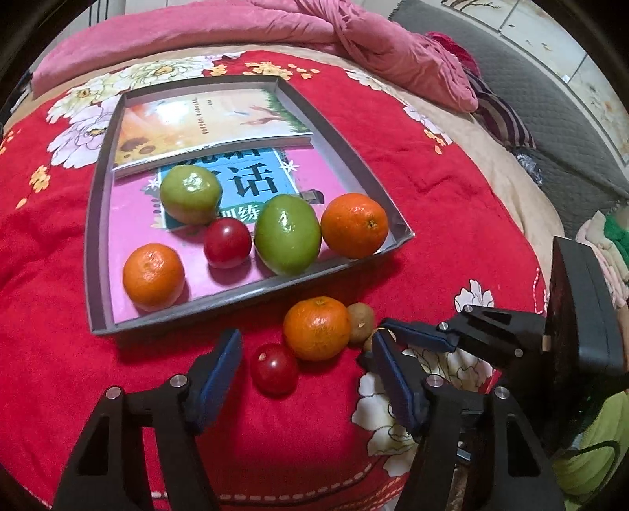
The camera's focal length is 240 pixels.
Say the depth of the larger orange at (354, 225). 130 millimeters
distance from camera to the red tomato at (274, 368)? 123 millimeters
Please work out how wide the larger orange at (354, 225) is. 40 millimeters
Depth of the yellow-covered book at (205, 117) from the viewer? 209 millimeters
